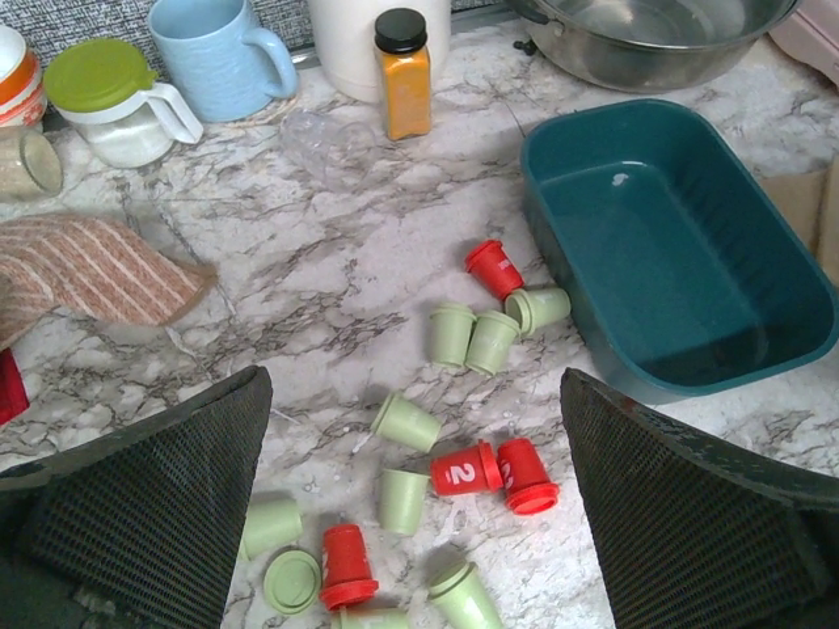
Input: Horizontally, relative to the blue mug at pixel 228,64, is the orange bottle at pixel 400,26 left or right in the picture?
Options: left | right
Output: right
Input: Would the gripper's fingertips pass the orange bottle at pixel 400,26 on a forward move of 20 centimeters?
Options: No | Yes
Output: No
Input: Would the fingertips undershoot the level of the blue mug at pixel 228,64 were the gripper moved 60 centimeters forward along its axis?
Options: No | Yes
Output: No
